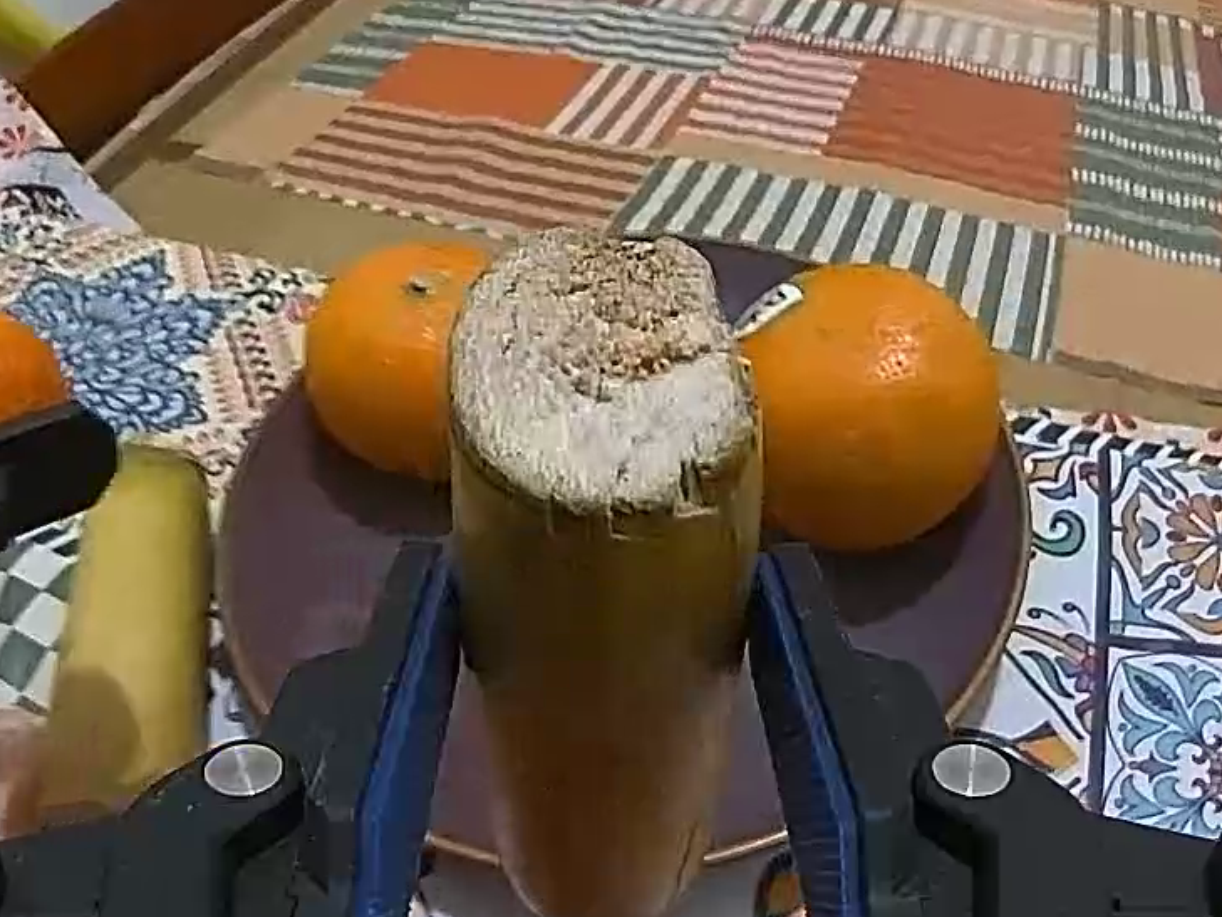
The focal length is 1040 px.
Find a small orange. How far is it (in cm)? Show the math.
Pixel: (879, 403)
Edge pixels: (854, 266), (896, 544)
Size in pixels = sqrt((896 - 854)^2 + (544 - 266)^2) = 281 px
True size: about 6.2 cm
Depth = focal length * true size / size in pixels = 1040 * 6.2 / 281 = 22.9 cm
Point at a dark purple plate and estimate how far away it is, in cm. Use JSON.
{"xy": [310, 540], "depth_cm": 25.1}
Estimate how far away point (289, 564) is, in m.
0.243
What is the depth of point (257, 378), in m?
0.323
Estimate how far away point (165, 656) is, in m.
0.213
